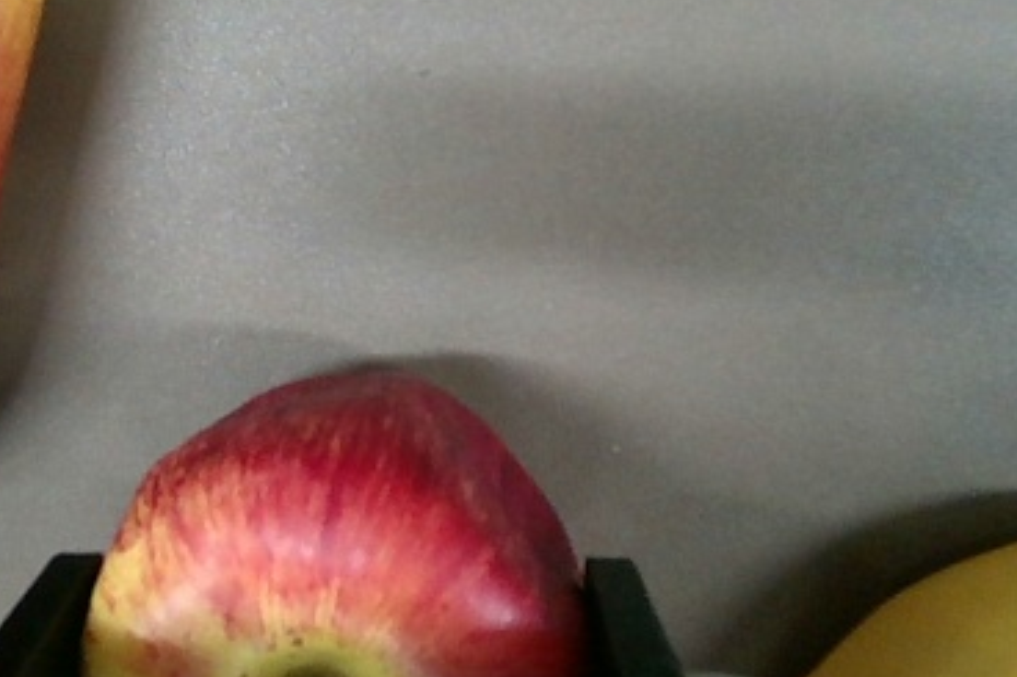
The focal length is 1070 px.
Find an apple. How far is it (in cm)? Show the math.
Pixel: (335, 647)
Endpoints: (89, 627), (584, 627)
Size in the image = 584 − 89 = 495 px
True size ≈ 6.2 cm
Depth = focal length × true size ÷ size in the image = 1070 × 6.2 ÷ 495 = 13.4 cm
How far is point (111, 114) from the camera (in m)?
0.190
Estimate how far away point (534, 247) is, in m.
0.184
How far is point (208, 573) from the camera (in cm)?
12.8
